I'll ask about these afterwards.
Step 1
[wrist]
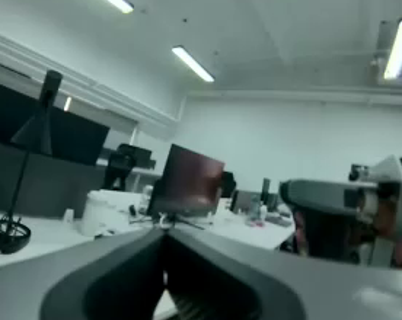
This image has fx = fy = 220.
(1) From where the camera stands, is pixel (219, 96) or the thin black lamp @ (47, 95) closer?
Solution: the thin black lamp @ (47, 95)
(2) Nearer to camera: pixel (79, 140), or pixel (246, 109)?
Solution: pixel (79, 140)
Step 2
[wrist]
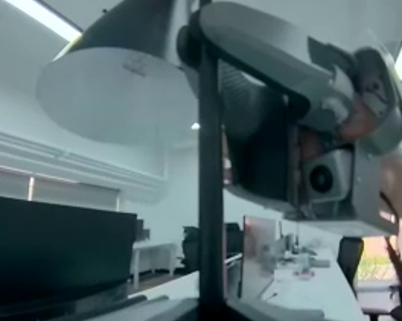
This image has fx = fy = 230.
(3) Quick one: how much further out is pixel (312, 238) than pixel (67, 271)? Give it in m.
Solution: 3.14 m
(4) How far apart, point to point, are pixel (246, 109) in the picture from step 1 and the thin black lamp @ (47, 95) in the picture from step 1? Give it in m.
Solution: 4.62 m
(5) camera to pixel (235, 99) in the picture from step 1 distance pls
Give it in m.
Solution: 4.91 m
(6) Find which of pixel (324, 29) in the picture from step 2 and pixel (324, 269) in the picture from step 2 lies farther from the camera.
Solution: pixel (324, 29) in the picture from step 2
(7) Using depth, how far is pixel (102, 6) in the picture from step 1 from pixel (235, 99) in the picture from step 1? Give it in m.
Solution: 3.39 m
